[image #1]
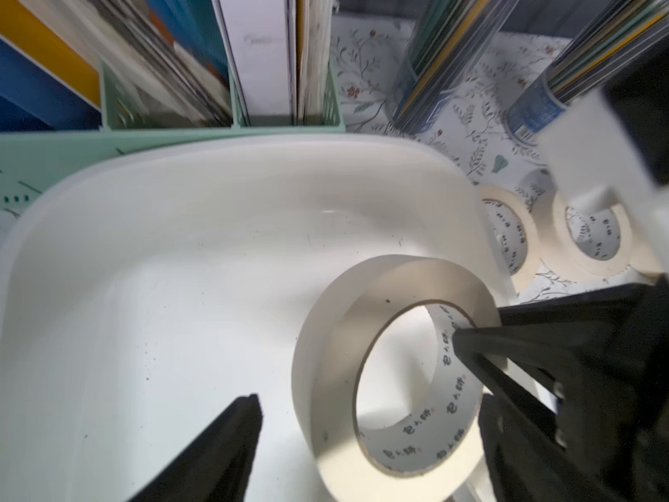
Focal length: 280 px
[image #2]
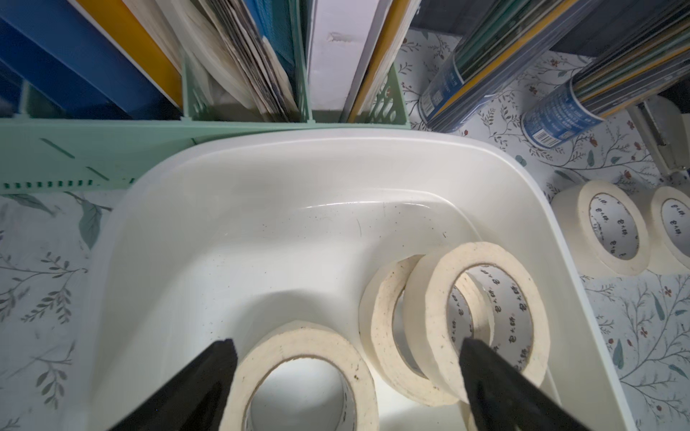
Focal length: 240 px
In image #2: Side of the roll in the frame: right.
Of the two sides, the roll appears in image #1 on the right.
